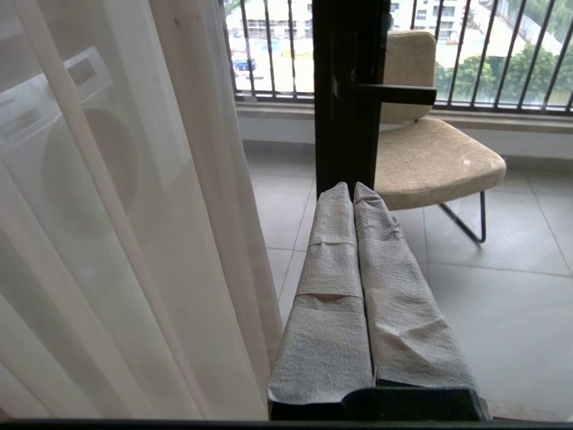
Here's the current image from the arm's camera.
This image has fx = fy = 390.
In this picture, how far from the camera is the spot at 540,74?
176.3 cm
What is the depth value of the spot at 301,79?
204.2 cm
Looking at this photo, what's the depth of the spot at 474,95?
189.1 cm
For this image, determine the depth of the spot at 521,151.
189.9 cm
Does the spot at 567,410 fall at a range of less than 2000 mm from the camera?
yes
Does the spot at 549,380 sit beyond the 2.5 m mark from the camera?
no
